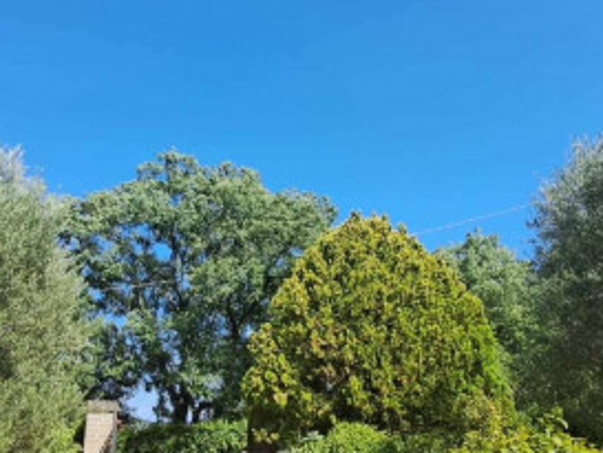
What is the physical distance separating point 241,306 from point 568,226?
50.0 ft

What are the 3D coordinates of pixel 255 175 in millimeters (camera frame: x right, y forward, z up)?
(-1984, 25111, 1873)

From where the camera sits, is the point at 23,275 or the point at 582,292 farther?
the point at 582,292

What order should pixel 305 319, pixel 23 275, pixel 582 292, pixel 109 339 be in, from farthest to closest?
pixel 109 339
pixel 305 319
pixel 582 292
pixel 23 275

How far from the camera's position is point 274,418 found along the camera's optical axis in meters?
11.7

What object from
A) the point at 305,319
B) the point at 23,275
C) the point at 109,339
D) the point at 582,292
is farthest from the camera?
the point at 109,339

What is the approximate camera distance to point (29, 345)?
7.93 m

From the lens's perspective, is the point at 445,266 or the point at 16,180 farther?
the point at 445,266

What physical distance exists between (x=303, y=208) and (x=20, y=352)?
1739cm

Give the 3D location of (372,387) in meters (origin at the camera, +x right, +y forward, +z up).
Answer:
(1.44, 11.49, -3.38)

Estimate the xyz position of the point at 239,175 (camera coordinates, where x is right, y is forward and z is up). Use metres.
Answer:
(-2.63, 25.07, 1.87)

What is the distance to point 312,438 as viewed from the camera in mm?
10628

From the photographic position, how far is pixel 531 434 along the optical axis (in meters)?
4.26

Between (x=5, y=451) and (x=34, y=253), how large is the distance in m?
2.78

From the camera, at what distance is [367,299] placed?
475 inches

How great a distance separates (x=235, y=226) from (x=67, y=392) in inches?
624

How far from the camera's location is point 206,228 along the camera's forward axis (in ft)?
79.7

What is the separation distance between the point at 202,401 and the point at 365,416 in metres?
13.0

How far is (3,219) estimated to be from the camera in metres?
7.80

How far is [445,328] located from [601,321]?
3.04 m

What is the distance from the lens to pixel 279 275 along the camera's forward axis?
23870 millimetres

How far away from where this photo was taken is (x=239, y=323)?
24.1 meters

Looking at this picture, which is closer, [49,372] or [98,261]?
[49,372]
